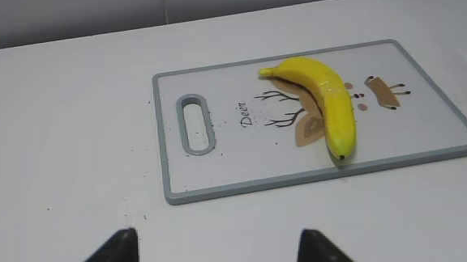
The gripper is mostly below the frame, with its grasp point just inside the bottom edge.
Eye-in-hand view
- The board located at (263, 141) vs the banana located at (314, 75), closer to tool tip?
- the board
